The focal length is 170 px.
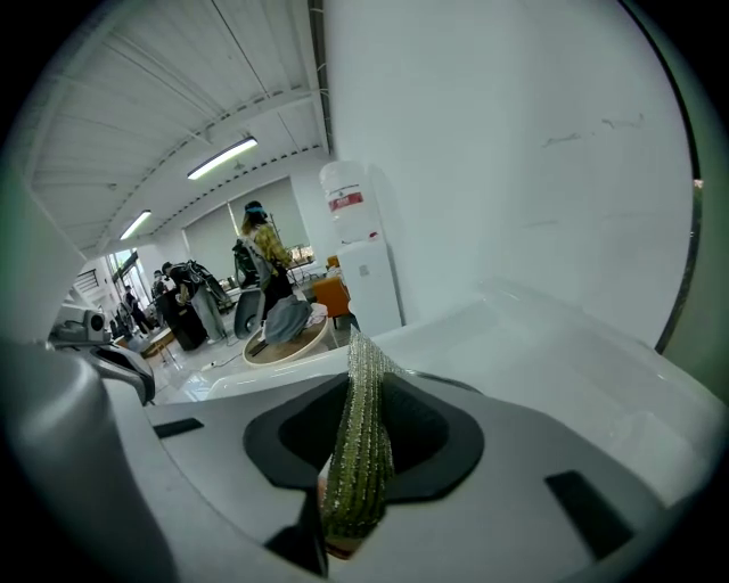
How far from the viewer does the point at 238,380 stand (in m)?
0.216

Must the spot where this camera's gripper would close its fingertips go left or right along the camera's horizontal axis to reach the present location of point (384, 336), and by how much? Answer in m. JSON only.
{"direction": "right", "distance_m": 0.035}

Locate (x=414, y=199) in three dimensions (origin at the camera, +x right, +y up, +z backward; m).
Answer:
(0.161, 0.299, -0.516)

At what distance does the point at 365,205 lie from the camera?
3.115 ft

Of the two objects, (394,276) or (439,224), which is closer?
(439,224)

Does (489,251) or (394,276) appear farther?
(394,276)

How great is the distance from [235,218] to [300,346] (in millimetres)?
4770

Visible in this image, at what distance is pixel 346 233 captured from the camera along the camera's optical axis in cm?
103.4

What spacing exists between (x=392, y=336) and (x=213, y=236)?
578.7 cm

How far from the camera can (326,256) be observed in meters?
4.274

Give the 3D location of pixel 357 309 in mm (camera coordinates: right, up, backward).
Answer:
(-52, -122, -1115)

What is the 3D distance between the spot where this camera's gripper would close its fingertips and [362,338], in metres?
0.024

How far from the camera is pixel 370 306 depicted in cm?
112.0

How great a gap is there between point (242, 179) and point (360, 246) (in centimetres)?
472.1

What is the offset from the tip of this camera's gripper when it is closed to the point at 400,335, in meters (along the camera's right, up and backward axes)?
(0.057, -0.011, -0.132)

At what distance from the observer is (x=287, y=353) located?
91.1 cm

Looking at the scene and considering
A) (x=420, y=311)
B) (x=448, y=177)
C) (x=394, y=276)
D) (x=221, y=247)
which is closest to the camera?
(x=448, y=177)

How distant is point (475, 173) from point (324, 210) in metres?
4.253

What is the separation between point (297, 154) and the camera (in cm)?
336.1

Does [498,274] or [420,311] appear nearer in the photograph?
[498,274]

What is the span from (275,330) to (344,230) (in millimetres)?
777

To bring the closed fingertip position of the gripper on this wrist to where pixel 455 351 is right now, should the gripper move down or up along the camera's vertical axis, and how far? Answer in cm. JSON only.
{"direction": "down", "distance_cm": 2.9}

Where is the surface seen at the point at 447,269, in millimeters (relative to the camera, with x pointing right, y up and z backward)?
(229, 59, -451)

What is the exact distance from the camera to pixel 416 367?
0.665 feet

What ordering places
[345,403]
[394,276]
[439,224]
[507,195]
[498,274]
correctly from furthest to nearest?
[394,276] > [439,224] > [498,274] > [507,195] > [345,403]

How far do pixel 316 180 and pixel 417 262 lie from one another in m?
4.175

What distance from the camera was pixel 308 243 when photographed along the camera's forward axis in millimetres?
4234
